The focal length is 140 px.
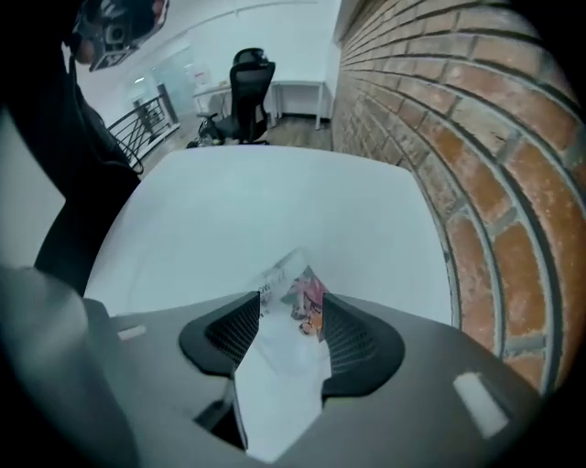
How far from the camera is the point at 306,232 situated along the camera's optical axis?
0.480 ft

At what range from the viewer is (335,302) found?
90 mm

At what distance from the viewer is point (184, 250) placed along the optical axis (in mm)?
136

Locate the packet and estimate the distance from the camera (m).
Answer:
(295, 288), 0.118 m

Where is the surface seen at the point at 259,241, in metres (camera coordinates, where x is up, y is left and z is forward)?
(-0.011, 0.034, 0.141)

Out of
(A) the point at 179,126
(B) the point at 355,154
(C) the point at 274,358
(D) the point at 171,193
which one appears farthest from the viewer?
(A) the point at 179,126

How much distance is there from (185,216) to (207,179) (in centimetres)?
7.2

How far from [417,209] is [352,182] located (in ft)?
0.359

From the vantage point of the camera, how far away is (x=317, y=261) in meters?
0.131

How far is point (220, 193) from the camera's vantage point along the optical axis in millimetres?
178

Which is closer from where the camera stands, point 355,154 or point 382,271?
point 382,271

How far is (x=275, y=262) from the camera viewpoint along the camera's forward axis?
0.130 meters

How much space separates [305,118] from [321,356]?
117.26 inches

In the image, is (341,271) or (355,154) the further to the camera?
(355,154)

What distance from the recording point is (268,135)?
5.821 feet

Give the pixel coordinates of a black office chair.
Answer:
[249,86]

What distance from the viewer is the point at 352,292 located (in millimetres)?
115

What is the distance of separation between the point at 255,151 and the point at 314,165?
0.114 meters

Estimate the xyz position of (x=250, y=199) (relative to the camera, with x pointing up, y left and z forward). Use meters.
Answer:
(0.040, 0.054, 0.170)
